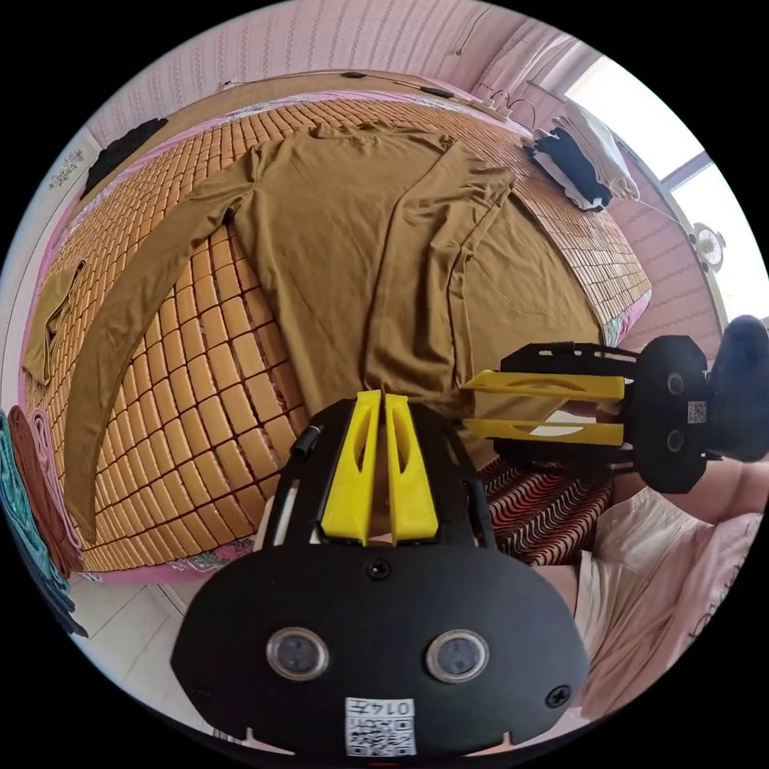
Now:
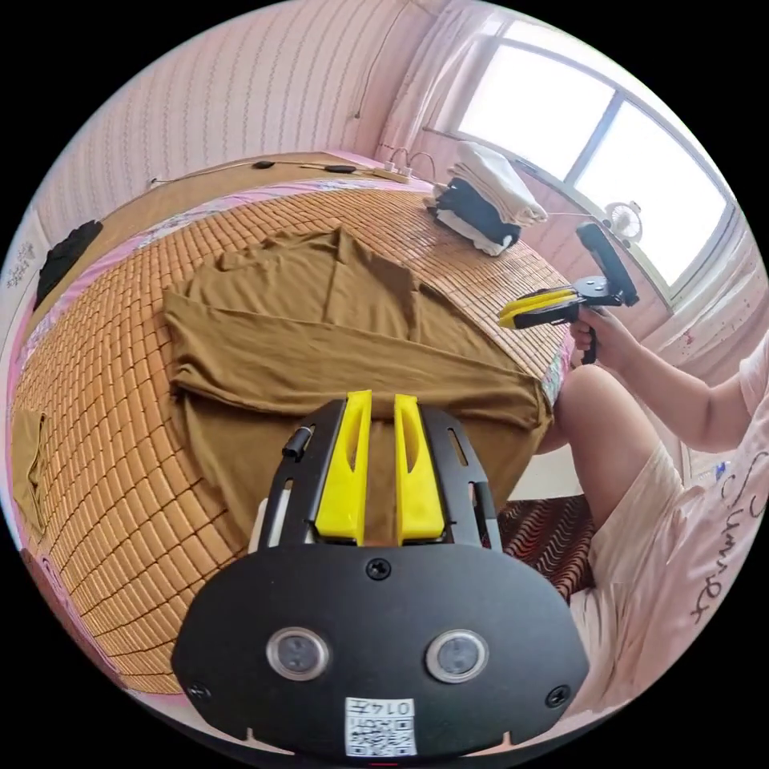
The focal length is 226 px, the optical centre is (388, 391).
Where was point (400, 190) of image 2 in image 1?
[497, 125]
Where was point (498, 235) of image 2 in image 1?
[590, 194]
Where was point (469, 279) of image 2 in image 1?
[556, 215]
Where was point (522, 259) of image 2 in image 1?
[606, 227]
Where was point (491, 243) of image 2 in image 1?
[581, 197]
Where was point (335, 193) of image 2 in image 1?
[432, 108]
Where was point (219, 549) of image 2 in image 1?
[256, 361]
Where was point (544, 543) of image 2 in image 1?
[559, 493]
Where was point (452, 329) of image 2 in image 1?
[536, 242]
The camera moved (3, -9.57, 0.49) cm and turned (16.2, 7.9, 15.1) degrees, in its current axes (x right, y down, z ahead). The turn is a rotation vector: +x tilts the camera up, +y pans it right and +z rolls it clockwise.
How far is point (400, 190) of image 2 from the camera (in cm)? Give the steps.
Same point in image 1: (497, 125)
Lens distortion: too large to triangulate
Estimated depth ≈ 69.9 cm
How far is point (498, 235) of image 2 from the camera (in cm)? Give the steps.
Same point in image 1: (590, 194)
Lens distortion: too large to triangulate
Estimated depth ≈ 51.6 cm
